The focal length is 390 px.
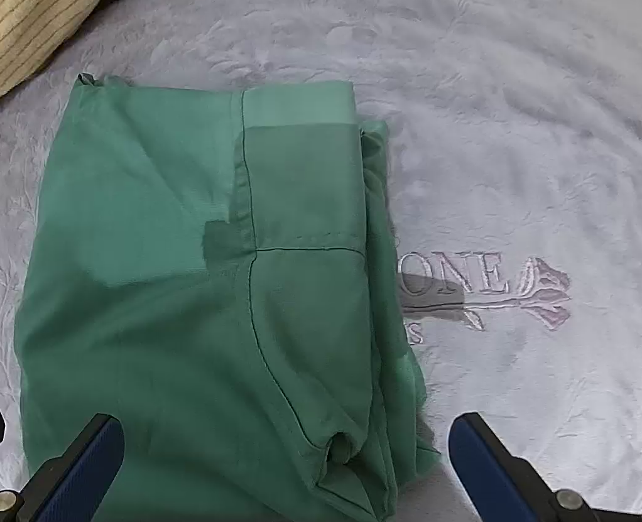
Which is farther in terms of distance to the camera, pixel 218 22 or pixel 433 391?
pixel 218 22

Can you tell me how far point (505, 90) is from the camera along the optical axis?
23.2cm

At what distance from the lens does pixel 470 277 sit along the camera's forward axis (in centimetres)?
20.2

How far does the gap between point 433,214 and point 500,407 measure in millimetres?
114

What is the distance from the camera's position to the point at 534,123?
0.735 feet

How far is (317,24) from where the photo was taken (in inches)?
10.18

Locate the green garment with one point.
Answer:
[195,307]

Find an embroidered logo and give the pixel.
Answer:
(514, 288)

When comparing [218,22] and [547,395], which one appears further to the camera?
[218,22]

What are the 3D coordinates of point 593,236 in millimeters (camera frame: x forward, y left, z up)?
(204, -177, 21)

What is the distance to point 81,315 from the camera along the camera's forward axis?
17.6 centimetres

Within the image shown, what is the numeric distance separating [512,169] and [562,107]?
0.279 ft

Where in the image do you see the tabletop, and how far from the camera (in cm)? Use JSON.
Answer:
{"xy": [577, 144], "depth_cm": 22.2}

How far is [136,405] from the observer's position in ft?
0.53

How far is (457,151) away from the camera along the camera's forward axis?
22.3 centimetres

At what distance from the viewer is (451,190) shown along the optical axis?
0.715 feet

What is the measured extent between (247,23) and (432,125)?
16.8 centimetres

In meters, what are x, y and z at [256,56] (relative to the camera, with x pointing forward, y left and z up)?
(0.254, 0.044, 0.153)

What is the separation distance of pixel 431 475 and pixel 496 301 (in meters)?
0.10

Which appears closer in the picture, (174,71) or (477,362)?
(477,362)
